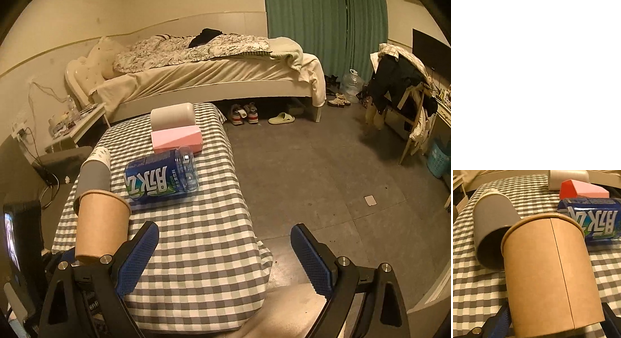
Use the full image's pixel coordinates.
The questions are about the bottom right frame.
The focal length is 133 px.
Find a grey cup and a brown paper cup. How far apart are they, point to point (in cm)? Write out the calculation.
Grey cup: pixel (493, 221), depth: about 12.7 cm
Brown paper cup: pixel (552, 272), depth: about 8.5 cm
Offset across the image: about 8.5 cm
Depth offset = 12.7 - 8.5 = 4.2 cm
Distance = sqrt(offset across the image^2 + depth offset^2) = sqrt(8.5^2 + 4.2^2) = 9.5 cm
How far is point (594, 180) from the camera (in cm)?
101.7
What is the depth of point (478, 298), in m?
0.144
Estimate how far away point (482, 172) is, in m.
0.831
